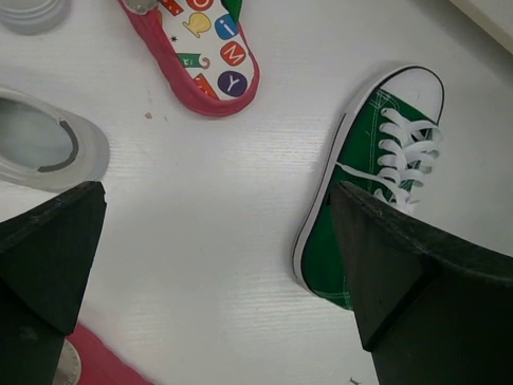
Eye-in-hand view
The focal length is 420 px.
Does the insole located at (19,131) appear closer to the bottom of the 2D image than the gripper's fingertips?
no

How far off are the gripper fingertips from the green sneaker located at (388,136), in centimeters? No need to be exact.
29 centimeters

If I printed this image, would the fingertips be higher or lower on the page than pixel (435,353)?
higher

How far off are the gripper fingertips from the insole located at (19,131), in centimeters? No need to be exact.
28 centimeters

